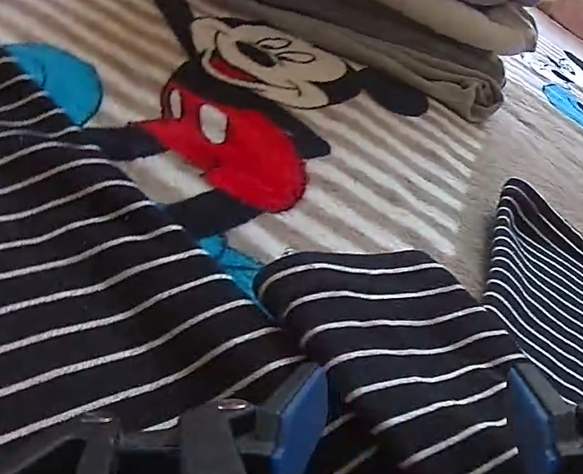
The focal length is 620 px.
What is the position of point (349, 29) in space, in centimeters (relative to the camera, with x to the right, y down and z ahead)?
(3.8, -14.9, 42.8)

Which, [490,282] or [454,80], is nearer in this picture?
[490,282]

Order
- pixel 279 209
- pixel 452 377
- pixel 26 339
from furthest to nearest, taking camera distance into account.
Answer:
pixel 279 209 > pixel 452 377 > pixel 26 339

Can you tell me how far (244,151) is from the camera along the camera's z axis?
0.931 ft

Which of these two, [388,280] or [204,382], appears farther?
[388,280]

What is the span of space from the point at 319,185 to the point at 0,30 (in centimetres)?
18.3

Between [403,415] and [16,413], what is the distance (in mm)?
104

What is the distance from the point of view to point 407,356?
185 mm

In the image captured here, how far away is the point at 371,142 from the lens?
338mm

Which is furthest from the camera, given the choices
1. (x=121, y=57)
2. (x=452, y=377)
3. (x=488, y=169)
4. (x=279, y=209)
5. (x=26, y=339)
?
(x=488, y=169)

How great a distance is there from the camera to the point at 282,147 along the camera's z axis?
0.979 feet

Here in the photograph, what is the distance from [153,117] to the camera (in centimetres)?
27.7

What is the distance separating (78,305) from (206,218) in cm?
7.6

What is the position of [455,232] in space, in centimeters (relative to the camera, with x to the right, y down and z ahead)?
(8.2, -0.3, 30.4)

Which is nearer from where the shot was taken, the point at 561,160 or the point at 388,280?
the point at 388,280

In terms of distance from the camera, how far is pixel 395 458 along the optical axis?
0.153 meters

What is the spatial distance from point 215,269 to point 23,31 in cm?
18.6

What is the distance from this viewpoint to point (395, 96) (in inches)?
15.61

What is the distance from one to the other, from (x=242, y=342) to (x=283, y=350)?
0.012m

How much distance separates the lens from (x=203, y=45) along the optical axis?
35.1 centimetres

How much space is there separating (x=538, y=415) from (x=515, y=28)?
15.83 inches

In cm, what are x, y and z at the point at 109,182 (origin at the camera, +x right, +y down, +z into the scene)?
(-6.4, -1.8, 20.8)

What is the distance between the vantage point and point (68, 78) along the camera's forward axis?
273mm
